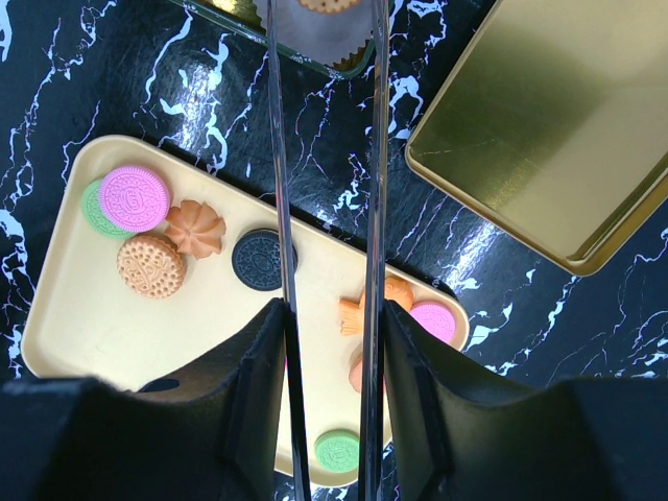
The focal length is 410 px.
1. Scanning the picture left to right like English text, which would you reach first, the black disc or the green cookie at (91, 209)?
The green cookie
2. Scanning the image column by column from right to left, which do you reach first, the fish-shaped cookie at (398, 289) or the green cookie at (91, 209)?
The fish-shaped cookie
3. A speaker who always confuses left and right asks for 'the right one' of the black disc and the fish-shaped cookie at (398, 289) in this picture. Which do they actually want, the black disc or the fish-shaped cookie at (398, 289)?
The black disc
